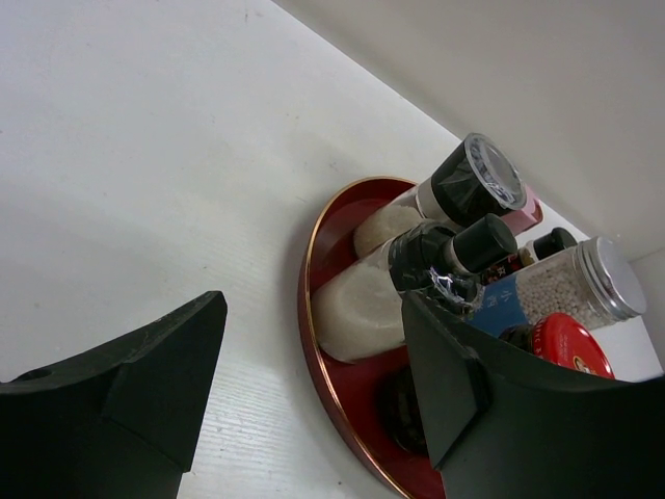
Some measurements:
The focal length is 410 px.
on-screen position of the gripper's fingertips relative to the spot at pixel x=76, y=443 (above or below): Above.
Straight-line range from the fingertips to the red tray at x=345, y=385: 6.2 inches.
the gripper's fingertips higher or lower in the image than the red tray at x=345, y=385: Higher.
